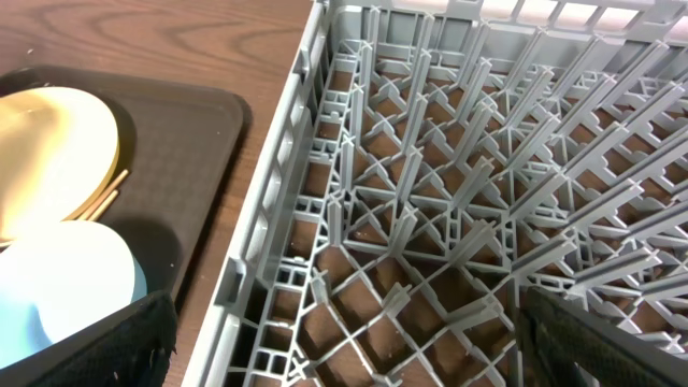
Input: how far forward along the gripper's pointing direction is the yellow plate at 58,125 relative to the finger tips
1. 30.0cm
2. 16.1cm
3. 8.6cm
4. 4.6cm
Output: 1
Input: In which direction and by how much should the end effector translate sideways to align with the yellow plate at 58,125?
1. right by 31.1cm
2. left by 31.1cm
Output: 2
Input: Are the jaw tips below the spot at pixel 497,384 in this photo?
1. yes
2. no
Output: 2
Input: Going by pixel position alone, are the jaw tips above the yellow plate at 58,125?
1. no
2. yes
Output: 1
